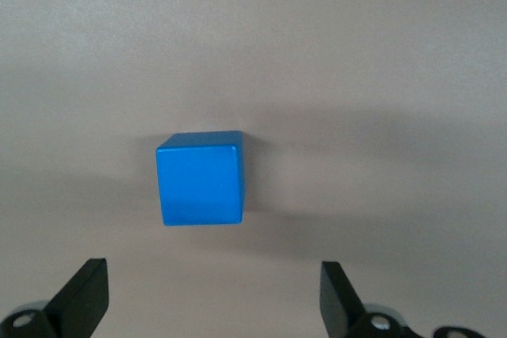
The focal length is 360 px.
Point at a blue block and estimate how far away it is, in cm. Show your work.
Position in the image: (198, 164)
Endpoints: (198, 133), (202, 224)
Span in the image = √((202 − 198)² + (224 − 133)²) = 91 px
Actual span ≈ 5.8 cm
Depth = focal length × actual span ÷ span in the image = 360 × 5.8 ÷ 91 = 22.9 cm
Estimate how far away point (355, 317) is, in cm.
11.2
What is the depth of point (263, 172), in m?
0.260
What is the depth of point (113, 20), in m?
0.243
